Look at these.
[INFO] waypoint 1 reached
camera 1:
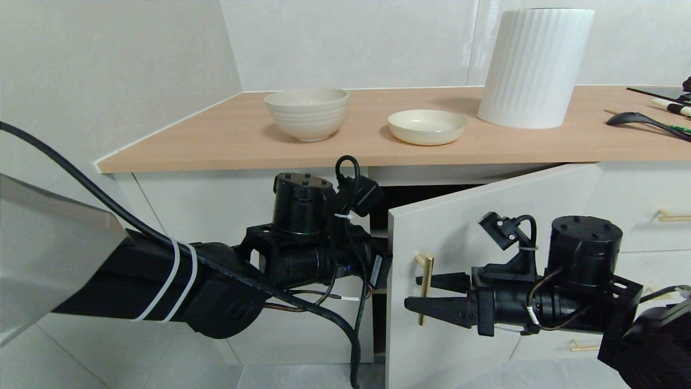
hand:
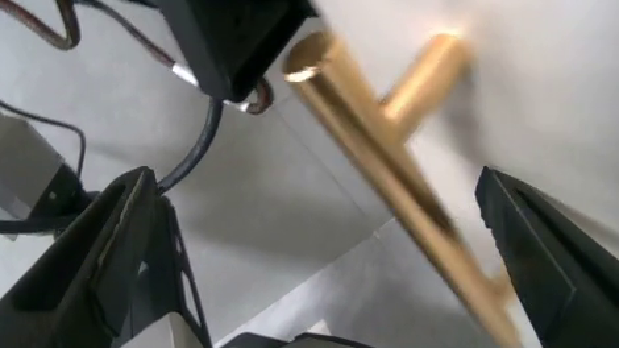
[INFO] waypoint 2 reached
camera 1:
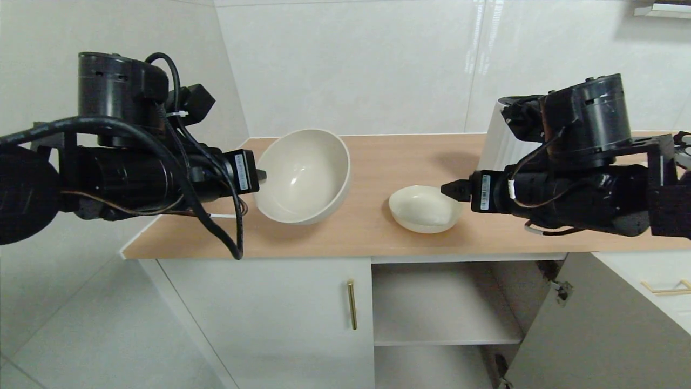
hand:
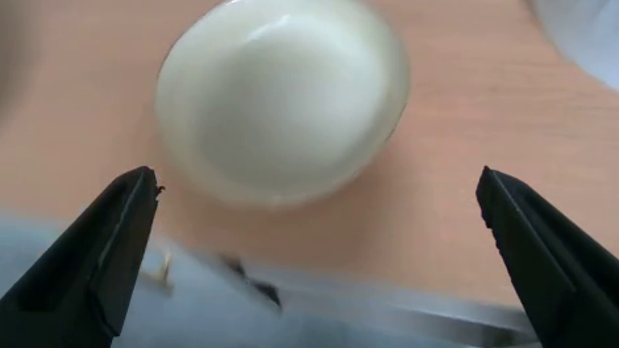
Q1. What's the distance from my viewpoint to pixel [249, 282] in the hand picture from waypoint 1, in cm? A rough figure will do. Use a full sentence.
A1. In camera coordinates, pixel [249, 282] in the hand picture from waypoint 1 has a depth of 93 cm.

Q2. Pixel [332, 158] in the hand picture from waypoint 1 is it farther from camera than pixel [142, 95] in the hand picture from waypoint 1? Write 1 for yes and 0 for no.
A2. 1

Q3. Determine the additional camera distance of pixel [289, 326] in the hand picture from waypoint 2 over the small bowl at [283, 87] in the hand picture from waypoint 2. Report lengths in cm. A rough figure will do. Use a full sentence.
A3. The depth of pixel [289, 326] in the hand picture from waypoint 2 minus the depth of the small bowl at [283, 87] in the hand picture from waypoint 2 comes out to 66 cm.

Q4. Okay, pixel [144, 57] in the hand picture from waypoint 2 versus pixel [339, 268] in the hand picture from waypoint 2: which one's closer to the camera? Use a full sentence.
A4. For pixel [144, 57] in the hand picture from waypoint 2 versus pixel [339, 268] in the hand picture from waypoint 2, closer to the camera is pixel [339, 268] in the hand picture from waypoint 2.

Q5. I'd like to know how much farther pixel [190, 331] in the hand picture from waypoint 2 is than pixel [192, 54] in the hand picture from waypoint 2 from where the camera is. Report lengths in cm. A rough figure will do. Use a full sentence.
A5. Compared with pixel [192, 54] in the hand picture from waypoint 2, pixel [190, 331] in the hand picture from waypoint 2 is farther from the lens by 69 cm.

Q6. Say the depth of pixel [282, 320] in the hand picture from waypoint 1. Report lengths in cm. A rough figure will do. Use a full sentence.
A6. The camera sees pixel [282, 320] in the hand picture from waypoint 1 at a depth of 98 cm.

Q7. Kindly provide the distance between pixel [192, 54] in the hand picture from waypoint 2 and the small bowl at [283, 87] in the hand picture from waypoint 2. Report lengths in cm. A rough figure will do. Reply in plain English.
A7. Straight-line distance, pixel [192, 54] in the hand picture from waypoint 2 to the small bowl at [283, 87] in the hand picture from waypoint 2: 6 cm.

